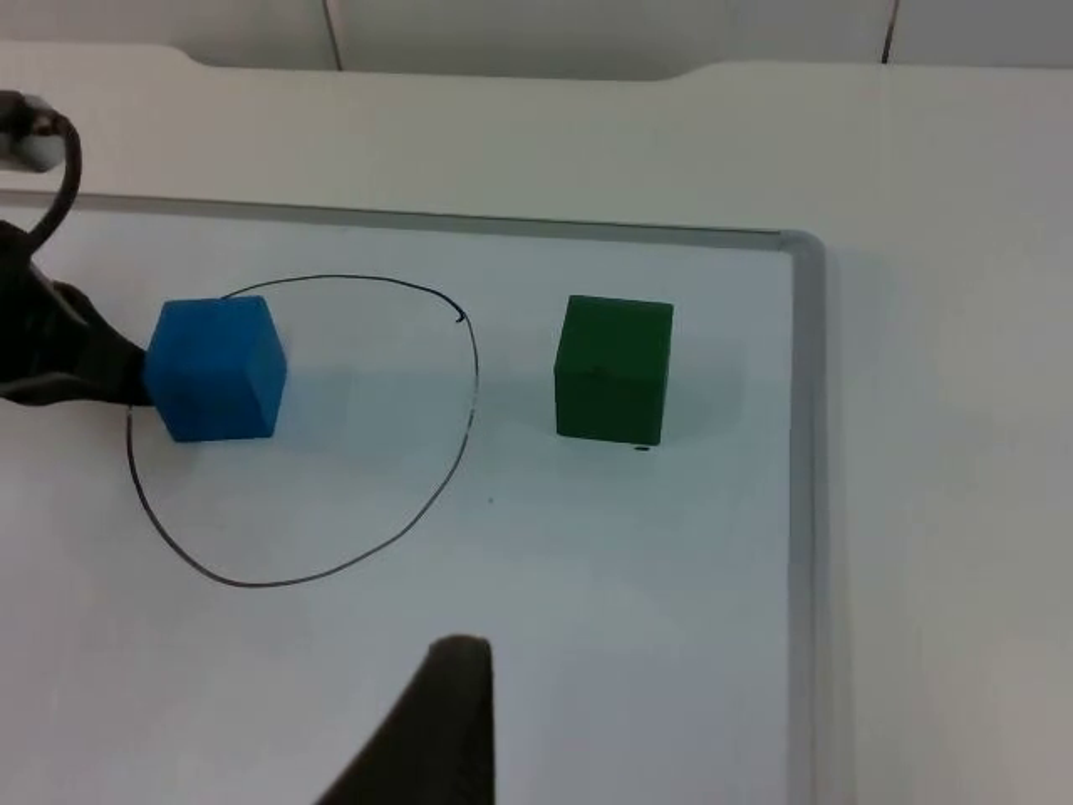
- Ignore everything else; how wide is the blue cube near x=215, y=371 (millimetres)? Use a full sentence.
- The blue cube near x=215, y=371 has a width of 71mm.
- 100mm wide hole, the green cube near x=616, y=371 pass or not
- yes
